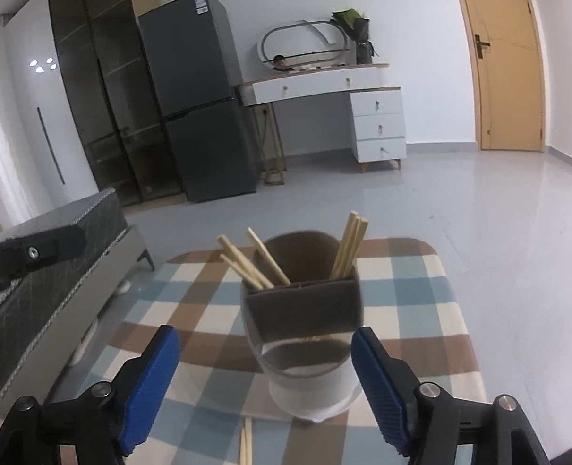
From the viewpoint of this shot, is point [466, 276] under 0.4 metres away? (yes/no) -> No.
How far does the camera sit from point [167, 410]? Give it in meters. A rough figure will do. -> About 0.3 metres.
What's the distance to the dark bed at [53, 297] from the camera position? Give it in meters. A rough figure will do. -> About 0.7 metres.
What's the camera's distance to the checked tablecloth at [415, 274]? Give it in meters. A rough figure will do. -> About 0.5 metres.
How far is it from the dark bed at [53, 297] over to the checked tablecloth at [415, 274]? Give it in meters. A rough figure will do. -> About 1.0 metres.
Need depth of point [20, 221] from the camera. Give it in meters. A rough figure will do. -> About 1.9 metres.
